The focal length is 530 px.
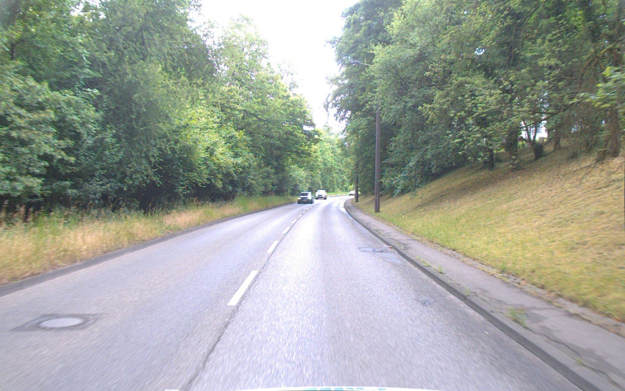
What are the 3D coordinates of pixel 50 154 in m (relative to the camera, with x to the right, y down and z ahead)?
(-6.24, -0.83, 12.28)

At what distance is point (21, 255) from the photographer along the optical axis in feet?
27.9

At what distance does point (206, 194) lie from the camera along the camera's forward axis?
34.3 meters

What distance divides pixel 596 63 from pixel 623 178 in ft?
16.3

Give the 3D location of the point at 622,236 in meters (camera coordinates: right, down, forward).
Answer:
(5.30, 0.73, 9.15)

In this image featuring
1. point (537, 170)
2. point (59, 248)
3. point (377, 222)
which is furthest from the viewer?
point (377, 222)

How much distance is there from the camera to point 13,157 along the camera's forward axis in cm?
1222

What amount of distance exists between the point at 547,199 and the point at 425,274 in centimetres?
660

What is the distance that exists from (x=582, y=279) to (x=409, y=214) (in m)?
18.4

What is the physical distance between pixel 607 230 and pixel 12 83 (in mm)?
12572

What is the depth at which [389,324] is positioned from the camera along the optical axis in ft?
20.6

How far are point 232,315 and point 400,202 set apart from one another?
92.6ft

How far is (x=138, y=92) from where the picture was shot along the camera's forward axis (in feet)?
52.9

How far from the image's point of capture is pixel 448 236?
14.4m

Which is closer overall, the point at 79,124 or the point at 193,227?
the point at 79,124

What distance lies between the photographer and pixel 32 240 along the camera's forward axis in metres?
9.38

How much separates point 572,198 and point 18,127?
13.0 meters

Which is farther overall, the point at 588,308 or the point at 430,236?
the point at 430,236

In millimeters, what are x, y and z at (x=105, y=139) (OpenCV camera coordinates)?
(-5892, -1406, 14617)

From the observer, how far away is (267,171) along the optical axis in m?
55.7

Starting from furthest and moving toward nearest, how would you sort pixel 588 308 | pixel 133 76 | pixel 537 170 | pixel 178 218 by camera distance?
pixel 537 170 > pixel 178 218 > pixel 133 76 > pixel 588 308

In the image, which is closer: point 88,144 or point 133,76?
point 88,144

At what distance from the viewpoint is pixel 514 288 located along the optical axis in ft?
25.5
